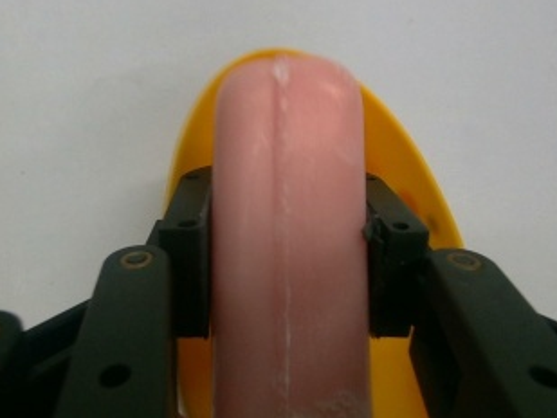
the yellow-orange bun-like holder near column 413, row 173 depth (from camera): 16 cm
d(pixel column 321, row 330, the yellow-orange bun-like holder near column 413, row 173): 10 cm
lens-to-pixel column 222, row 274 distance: 8 cm
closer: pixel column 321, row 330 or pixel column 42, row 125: Pixel column 321, row 330
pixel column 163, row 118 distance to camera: 15 cm
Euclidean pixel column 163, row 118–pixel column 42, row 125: 4 cm
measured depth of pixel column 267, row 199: 8 cm
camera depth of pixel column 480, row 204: 16 cm
